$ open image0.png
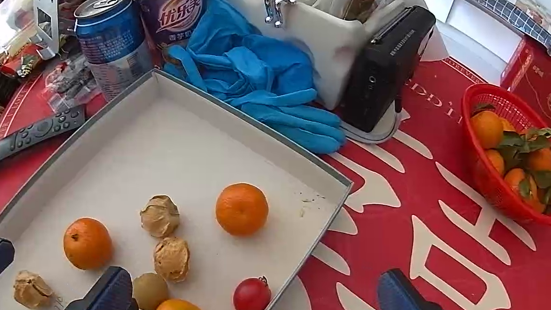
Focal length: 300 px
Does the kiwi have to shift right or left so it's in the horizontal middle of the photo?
Right.
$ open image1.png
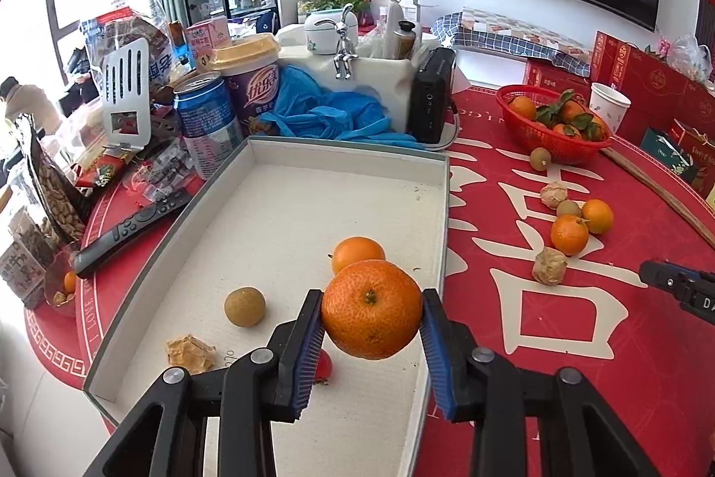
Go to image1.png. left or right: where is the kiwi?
Left.
